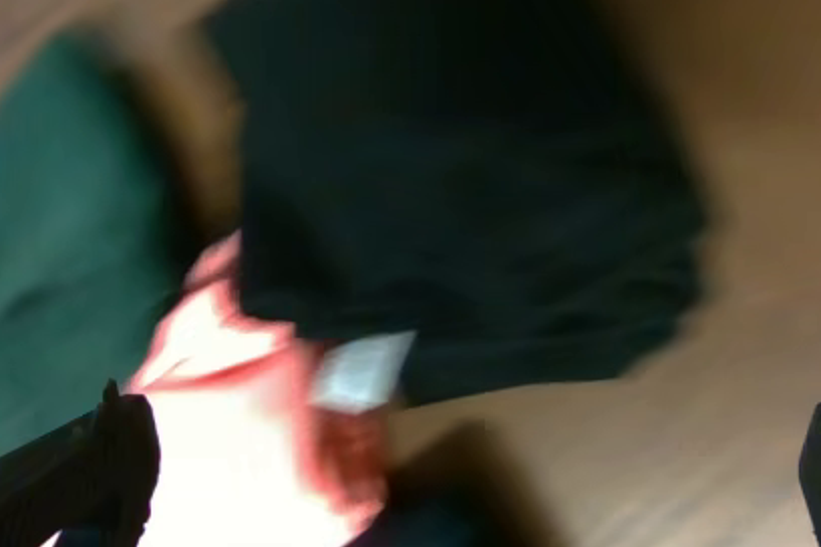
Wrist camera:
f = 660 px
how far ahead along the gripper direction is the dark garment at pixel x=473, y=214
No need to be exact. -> That'd be 0.13 meters.
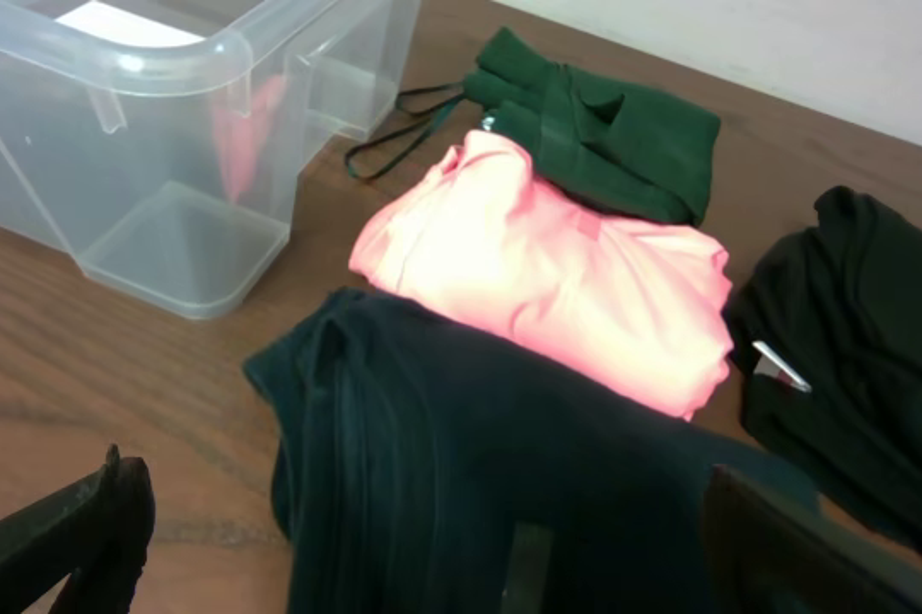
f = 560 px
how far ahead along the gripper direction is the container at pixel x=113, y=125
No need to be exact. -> That'd be 0.11 meters.
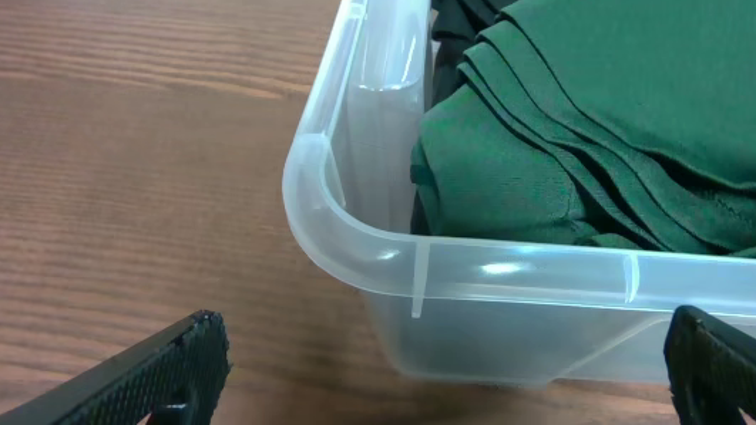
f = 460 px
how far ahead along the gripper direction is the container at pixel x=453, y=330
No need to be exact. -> That'd be 0.04 meters.
